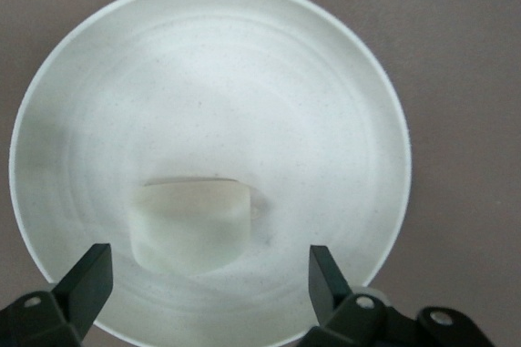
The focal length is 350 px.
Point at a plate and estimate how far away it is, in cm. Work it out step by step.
Position in the image: (211, 85)
Edges: (9, 163), (410, 163)
Size in pixels = 410 - 9 = 401 px
Real size ≈ 19.1 cm
Distance from the camera = focal length × real size / size in pixels = 350 × 19.1 / 401 = 16.7 cm
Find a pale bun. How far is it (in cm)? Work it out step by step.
Position in the image: (191, 226)
Edges: (129, 228), (250, 228)
Size in pixels = 250 - 129 = 121 px
Real size ≈ 6.6 cm
Distance from the camera = focal length × real size / size in pixels = 350 × 6.6 / 121 = 19.1 cm
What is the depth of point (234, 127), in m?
0.189
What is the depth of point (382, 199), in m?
0.184
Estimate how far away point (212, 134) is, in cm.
19.0
